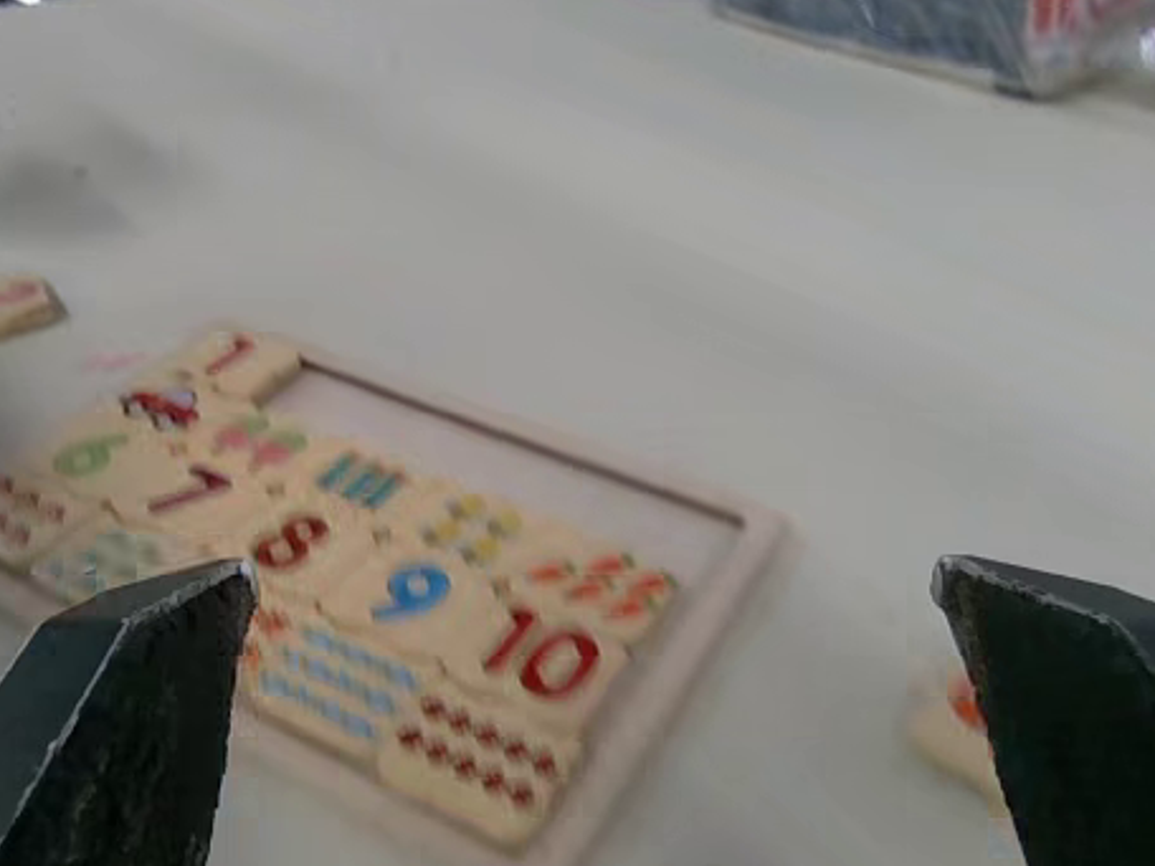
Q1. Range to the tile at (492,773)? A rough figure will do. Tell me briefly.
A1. 20cm from the camera.

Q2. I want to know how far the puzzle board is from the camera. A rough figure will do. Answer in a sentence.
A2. The camera is 23cm from the puzzle board.

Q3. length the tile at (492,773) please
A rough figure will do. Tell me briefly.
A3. 4cm.

